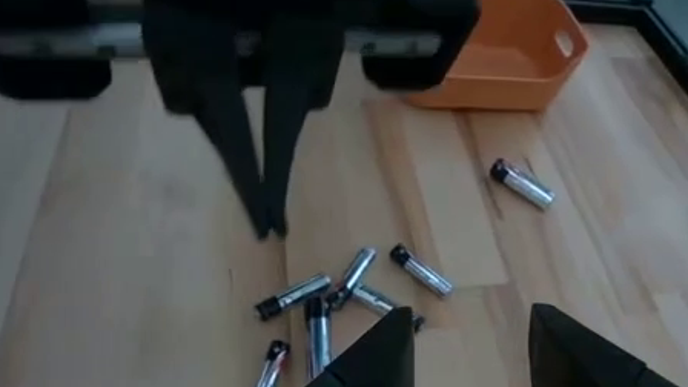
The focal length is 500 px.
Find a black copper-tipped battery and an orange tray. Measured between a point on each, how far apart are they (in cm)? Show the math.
Black copper-tipped battery: pixel (509, 175), depth ≈ 35.9 cm
Orange tray: pixel (525, 46), depth ≈ 46.1 cm
Gap in the image plane ≈ 13.7 cm
Depth gap = 46.1 − 35.9 = 10.2 cm
Distance = √(gap in the image plane² + depth gap²) = √(13.7² + 10.2²) = 17.1 cm
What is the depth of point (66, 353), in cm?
24.3
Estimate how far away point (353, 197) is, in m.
0.334
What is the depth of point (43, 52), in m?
0.177
